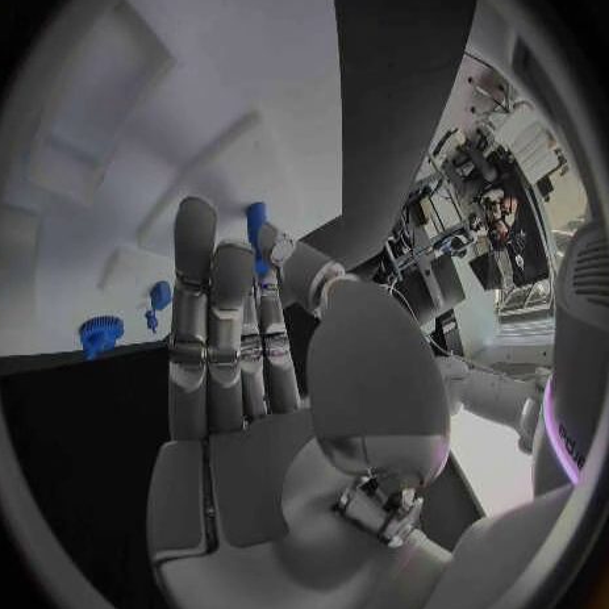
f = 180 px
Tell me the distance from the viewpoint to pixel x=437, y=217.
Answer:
The depth is 1.924m.
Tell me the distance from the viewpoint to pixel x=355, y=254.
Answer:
The depth is 0.471m.
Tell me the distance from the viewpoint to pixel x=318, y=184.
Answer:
The depth is 0.159m.
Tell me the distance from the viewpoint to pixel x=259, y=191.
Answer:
The depth is 0.130m.
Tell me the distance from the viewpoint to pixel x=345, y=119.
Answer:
The depth is 0.104m.
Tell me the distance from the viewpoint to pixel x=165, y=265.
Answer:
The depth is 0.135m.
